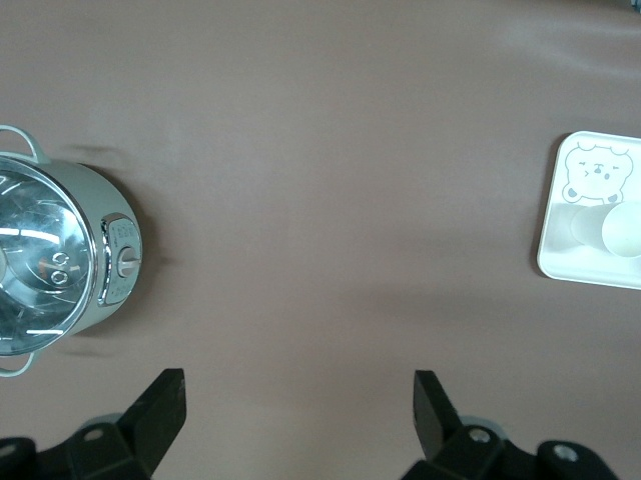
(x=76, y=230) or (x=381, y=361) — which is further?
(x=381, y=361)

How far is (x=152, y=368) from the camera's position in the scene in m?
0.608

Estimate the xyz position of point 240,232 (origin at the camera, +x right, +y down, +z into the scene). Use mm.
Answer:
(-124, -18, 584)

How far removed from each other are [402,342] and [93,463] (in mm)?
549

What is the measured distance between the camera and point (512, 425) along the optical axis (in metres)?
0.621

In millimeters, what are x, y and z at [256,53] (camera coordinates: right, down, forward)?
(-96, -274, 554)

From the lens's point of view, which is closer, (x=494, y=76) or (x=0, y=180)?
(x=0, y=180)

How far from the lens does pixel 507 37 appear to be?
1.816ft

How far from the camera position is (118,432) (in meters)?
0.112

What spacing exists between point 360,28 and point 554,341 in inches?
22.04

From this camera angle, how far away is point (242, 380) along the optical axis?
611 mm

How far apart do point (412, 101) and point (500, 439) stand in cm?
53.5

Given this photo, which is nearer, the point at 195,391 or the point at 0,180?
the point at 0,180

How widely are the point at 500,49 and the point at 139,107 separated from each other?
0.529m

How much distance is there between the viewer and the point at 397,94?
562mm

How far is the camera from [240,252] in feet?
1.927

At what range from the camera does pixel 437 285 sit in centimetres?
59.5

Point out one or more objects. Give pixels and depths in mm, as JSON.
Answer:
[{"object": "cup", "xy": [624, 233], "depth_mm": 552}, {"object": "tray", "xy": [561, 262], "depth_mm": 582}]
